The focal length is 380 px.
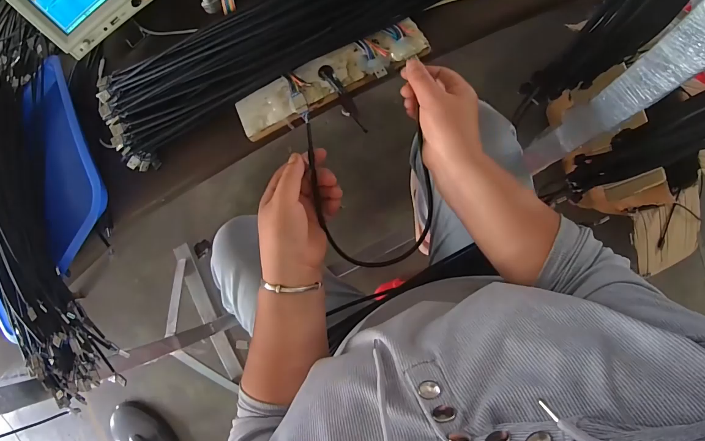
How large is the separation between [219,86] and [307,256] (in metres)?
0.216

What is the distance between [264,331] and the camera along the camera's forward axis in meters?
0.368

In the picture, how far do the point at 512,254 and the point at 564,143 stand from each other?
0.234m

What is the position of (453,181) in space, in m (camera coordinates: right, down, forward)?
(0.099, -0.037, 0.358)

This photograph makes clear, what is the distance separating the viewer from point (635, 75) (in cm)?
26.2

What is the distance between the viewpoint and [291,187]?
14.44 inches

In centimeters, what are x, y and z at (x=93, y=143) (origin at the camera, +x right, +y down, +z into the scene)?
(-37.6, -10.5, 44.5)

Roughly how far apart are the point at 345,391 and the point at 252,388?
0.150 m

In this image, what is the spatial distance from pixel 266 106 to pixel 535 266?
33.5 cm

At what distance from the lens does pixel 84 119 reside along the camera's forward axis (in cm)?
45.9

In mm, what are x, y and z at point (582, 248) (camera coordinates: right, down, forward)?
(233, 33, 332)

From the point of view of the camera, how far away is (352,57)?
1.282 ft

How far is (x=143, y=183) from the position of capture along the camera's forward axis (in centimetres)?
44.1

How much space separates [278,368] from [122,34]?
1.748ft

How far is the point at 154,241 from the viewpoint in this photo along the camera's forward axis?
1.220 metres

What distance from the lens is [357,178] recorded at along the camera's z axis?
3.638 feet

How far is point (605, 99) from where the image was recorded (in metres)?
0.334

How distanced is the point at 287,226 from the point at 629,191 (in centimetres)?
69.3
